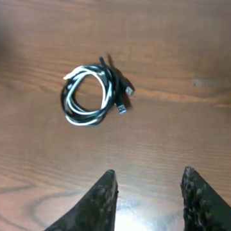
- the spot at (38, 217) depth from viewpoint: 15 inches.
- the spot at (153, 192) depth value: 14 inches.
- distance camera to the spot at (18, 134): 17 inches.
